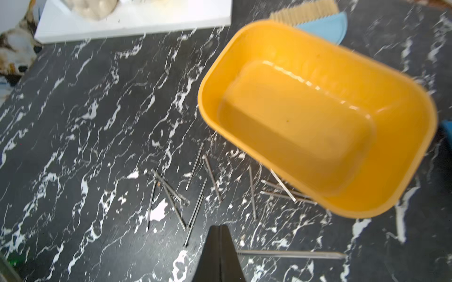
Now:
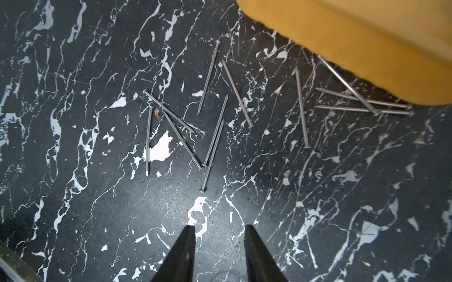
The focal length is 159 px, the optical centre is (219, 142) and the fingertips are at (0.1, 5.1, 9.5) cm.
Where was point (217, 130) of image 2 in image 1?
[198, 201]
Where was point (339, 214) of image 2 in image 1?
[276, 270]
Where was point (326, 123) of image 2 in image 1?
[268, 204]
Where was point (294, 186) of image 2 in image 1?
[247, 247]
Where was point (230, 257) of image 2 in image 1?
out of view
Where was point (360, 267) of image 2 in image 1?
out of view
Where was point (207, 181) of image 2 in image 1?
[188, 238]
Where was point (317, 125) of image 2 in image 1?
[262, 204]
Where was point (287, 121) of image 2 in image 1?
[244, 200]
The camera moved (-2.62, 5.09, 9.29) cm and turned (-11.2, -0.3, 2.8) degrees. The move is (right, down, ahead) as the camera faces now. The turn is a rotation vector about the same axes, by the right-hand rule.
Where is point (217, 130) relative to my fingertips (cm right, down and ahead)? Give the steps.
Match in image 1: (198, 201)
Lens distortion: small, but non-square pixels can throw off triangulation
Depth ≈ 16.9 cm
Right of the camera = (x - centre x) · depth / focal length = (217 - 219) · 16.9 / 159 = -0.2 cm
Down from the camera = (y - centre y) · depth / focal length = (130 - 142) · 16.9 / 159 = -1.3 cm
Offset = (right, down, depth) - fingertips = (-0.2, -1.3, 16.9) - (0.1, 5.1, 9.5) = (-0.3, -6.4, 7.4) cm
Between the fingers? no
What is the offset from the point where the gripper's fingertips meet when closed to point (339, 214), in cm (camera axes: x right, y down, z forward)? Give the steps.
Match in image 1: (276, 270)
Lens distortion: small
Without the rotation = (276, 270) rotated by (11.2, 0.3, -2.8) degrees = (275, 223)
Disparity in x = 275 - 339 = -64 px
Pixels from centre = 275 - 219 = 56 px
Depth = (focal length · move right - pixels from centre · move ahead) / disparity = (159 · (-2.62) - 56 · 9.29) / (-64) = (-416.58 - 520.24) / (-64) = -936.82 / (-64) = 14.6 cm
Right of the camera ≈ 11.1 cm
Down from the camera ≈ 6.2 cm
Offset = (right, down, depth) - fingertips = (11.1, 6.2, 14.6) - (0.1, 5.1, 9.5) = (11.0, 1.1, 5.1) cm
Between the fingers? no
